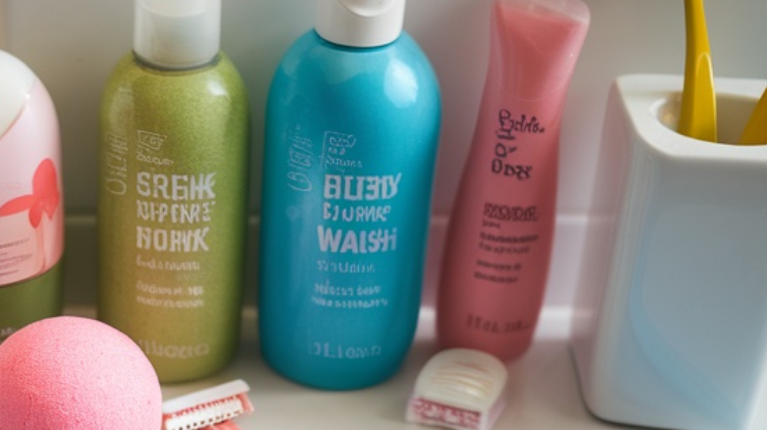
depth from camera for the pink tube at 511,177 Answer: The depth is 67.6 cm.
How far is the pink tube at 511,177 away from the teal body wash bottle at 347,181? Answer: Approximately 7.0 cm.
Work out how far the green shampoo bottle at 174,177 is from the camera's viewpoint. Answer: It's roughly 65.6 cm from the lens.
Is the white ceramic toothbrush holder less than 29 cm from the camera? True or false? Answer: false
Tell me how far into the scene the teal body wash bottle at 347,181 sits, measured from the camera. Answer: Approximately 65.1 cm.
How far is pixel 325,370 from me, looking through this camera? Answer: Its depth is about 70.0 cm.
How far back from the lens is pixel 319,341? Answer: That's 69.3 cm.
